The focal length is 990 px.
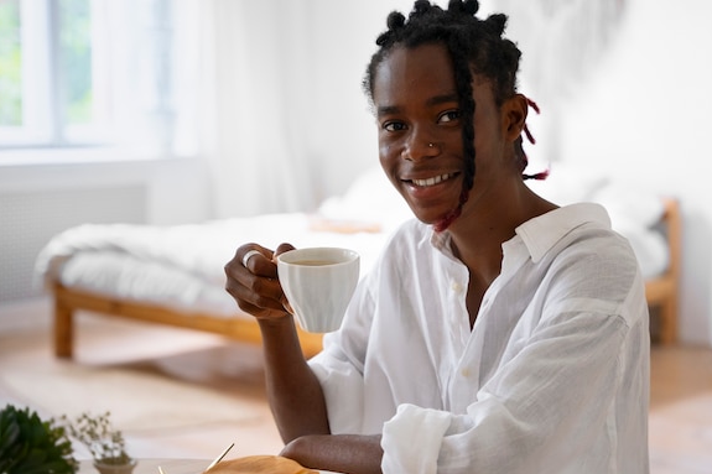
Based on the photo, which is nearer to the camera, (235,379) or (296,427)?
(296,427)

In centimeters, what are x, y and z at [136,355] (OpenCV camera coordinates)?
(-91, 49, 409)

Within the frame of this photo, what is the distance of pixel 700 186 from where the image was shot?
163 inches

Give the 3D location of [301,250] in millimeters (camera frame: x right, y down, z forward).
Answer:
(-54, 13, 976)

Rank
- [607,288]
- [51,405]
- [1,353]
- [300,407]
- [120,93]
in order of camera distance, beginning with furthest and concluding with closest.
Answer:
1. [120,93]
2. [1,353]
3. [51,405]
4. [300,407]
5. [607,288]

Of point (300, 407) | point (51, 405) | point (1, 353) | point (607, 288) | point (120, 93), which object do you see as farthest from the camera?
point (120, 93)

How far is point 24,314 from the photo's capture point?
15.3 ft

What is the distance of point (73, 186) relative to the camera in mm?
4786

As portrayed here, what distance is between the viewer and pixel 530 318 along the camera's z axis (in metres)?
1.10

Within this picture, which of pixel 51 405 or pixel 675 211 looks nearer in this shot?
pixel 51 405

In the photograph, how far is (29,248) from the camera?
15.4ft

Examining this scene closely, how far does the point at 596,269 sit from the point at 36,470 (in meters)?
0.62

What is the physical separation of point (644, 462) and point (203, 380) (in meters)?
2.68

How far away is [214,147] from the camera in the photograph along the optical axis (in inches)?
209

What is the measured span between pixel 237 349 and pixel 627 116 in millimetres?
1966

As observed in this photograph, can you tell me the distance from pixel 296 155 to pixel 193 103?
2.19 feet

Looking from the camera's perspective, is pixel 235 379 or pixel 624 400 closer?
pixel 624 400

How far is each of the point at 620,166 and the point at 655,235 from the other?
16.0 inches

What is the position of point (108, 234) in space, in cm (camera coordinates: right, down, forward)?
(-98, -1, 392)

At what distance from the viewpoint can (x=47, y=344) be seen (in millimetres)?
4238

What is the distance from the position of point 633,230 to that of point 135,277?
6.38 ft

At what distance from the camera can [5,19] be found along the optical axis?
4.85 m

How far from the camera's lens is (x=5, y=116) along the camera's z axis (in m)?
4.95
